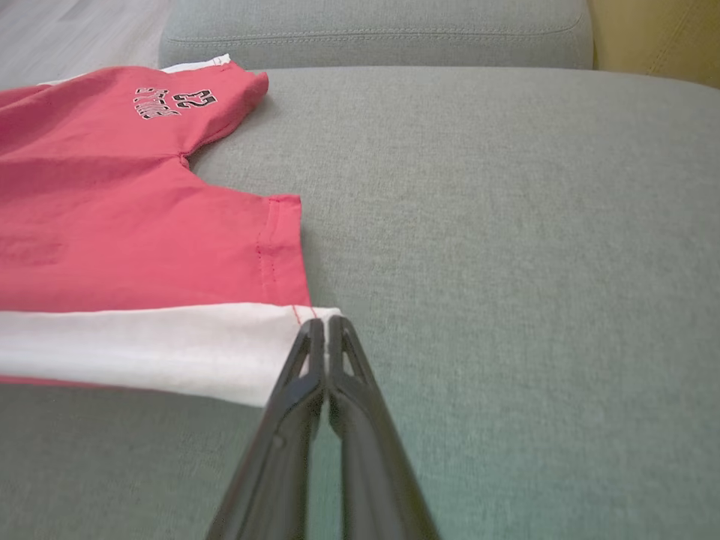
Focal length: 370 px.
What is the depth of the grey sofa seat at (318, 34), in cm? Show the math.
Real size ≈ 52.4 cm
Opposite edges: (163, 34), (591, 34)
Size in pixels = 591 - 163 = 428 px
Depth = focal length × real size / size in pixels = 370 × 52.4 / 428 = 45.3 cm
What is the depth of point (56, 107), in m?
0.277
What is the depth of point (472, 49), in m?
0.413
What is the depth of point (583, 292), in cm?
18.5
